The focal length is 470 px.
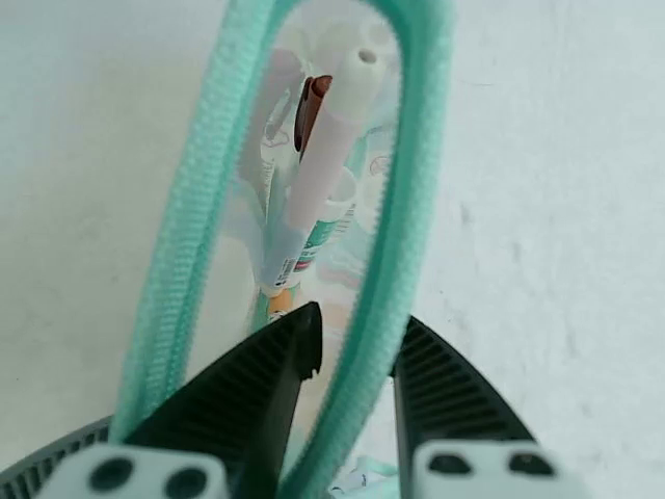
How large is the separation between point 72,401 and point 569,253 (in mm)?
306

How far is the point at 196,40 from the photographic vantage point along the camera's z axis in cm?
26.4

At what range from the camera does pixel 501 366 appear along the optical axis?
0.270 meters

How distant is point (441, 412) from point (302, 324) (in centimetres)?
4.7

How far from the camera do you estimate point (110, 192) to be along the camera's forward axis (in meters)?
0.277

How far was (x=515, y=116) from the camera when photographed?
0.254 m

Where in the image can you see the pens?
[323,156]

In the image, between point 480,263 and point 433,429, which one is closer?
point 433,429

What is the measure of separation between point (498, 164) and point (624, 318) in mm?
111

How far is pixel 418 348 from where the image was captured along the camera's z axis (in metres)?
0.114

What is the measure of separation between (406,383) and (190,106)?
0.718ft

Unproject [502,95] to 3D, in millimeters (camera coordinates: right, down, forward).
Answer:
(94, -79, 254)

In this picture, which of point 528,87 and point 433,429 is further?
point 528,87

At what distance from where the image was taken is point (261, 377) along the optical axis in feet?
0.339

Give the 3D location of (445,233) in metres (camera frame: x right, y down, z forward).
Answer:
(0.066, -0.005, 0.264)

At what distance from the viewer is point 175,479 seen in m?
0.071

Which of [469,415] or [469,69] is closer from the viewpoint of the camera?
[469,415]

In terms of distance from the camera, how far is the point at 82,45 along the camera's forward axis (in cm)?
26.9
